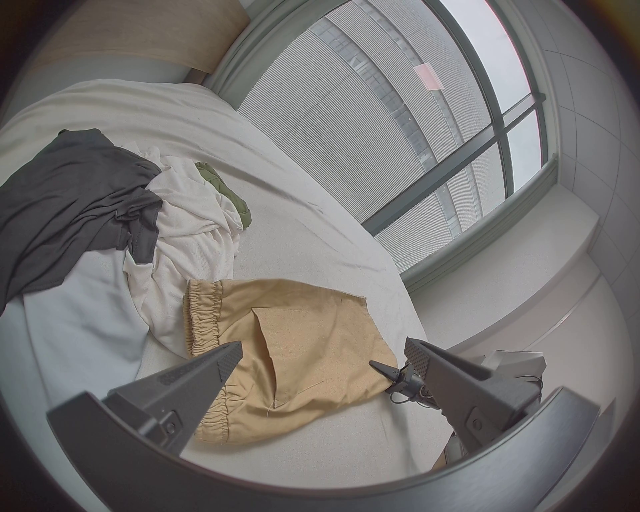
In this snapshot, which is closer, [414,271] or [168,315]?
[168,315]

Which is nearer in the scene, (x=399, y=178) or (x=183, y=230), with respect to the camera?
(x=183, y=230)

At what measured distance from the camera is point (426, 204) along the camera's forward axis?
1.30m

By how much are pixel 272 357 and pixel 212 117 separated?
0.78m

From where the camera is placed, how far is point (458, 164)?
1025 mm

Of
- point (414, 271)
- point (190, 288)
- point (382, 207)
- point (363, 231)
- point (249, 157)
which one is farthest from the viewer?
point (414, 271)

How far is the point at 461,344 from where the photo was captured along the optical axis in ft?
4.35

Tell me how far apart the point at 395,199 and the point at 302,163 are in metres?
0.82

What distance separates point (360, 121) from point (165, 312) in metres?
1.32

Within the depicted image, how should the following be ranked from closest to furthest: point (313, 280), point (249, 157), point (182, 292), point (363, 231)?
point (182, 292) → point (313, 280) → point (249, 157) → point (363, 231)

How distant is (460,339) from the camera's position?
131.3cm

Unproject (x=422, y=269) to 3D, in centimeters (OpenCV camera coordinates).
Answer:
(107.1, 13.9, 163.3)

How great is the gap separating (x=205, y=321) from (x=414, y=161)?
1558 millimetres

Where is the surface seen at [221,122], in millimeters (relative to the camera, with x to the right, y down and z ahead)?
(-370, -505, 496)

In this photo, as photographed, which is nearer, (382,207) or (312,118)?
(312,118)

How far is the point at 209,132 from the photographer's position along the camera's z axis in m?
0.40

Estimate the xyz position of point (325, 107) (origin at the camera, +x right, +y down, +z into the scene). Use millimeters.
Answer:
(40, -933, 878)

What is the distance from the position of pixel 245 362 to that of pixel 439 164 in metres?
1.71

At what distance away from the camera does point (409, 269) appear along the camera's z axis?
1720 mm

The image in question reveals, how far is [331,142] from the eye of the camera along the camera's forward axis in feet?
3.38

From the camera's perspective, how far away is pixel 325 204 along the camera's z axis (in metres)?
0.86

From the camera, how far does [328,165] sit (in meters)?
1.14

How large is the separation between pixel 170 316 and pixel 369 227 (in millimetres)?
1482
